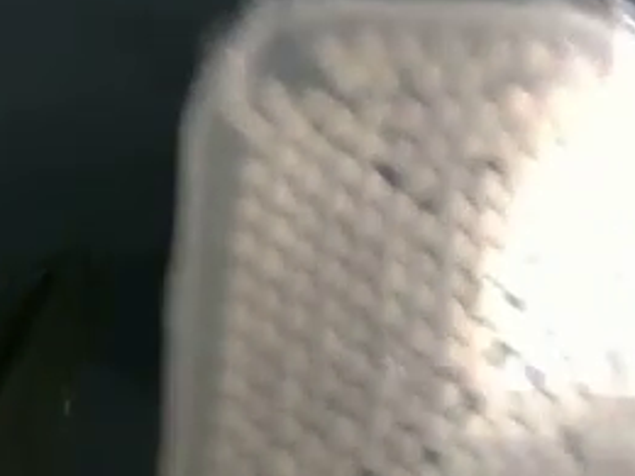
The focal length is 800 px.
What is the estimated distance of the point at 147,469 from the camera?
0.619ft

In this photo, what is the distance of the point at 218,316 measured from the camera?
0.113 metres

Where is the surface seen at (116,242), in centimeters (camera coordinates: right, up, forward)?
(-4.8, -0.2, 19.3)

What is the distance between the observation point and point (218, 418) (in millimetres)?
112

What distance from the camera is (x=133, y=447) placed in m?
0.189

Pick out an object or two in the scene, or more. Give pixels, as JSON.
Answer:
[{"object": "box", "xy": [426, 323]}]

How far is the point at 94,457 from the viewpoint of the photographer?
0.627 feet

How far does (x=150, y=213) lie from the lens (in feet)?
0.632

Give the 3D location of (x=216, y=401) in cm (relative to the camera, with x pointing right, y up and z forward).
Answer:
(-1.4, -2.3, 11.2)

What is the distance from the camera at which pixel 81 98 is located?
195mm

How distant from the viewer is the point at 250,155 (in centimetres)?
11.2
